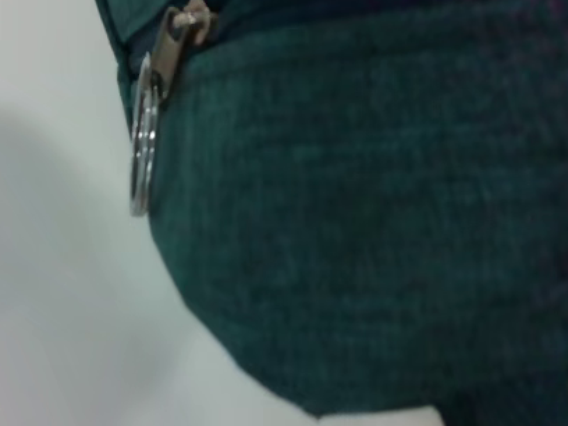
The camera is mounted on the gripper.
- the surface at [123, 358] ↔ the surface at [190, 421] distance (metres): 0.033
- estimated depth of the surface at [50, 423] (metres): 0.290
- depth reading for the surface at [123, 358] (metres): 0.291
- distance between the surface at [91, 423] and the surface at [70, 365] (metres): 0.022
- the surface at [50, 423]–the surface at [11, 358] distance (metres): 0.029
- measured depth of the surface at [70, 365] (metres): 0.295
